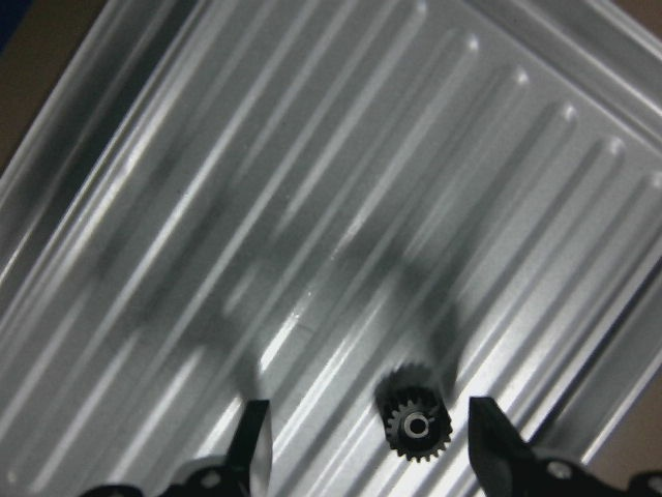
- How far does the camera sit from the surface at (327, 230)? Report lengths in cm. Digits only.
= 15.6
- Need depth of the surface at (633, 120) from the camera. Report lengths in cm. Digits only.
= 15.6
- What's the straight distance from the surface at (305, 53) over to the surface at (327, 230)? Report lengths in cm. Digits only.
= 5.6
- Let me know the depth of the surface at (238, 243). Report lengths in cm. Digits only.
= 15.5
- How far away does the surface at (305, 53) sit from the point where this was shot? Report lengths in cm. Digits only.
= 15.0
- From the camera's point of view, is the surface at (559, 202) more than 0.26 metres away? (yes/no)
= no
